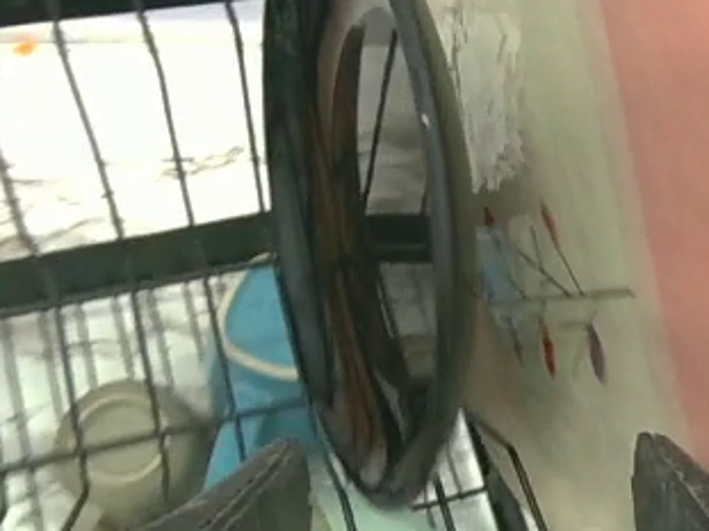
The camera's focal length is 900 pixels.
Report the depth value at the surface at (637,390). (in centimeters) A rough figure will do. ~18 cm.
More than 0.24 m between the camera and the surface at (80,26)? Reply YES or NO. YES.
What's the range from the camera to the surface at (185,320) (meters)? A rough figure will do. ~0.50 m.
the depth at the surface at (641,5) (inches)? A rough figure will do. ~6 in.
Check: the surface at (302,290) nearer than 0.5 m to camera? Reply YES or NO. YES.
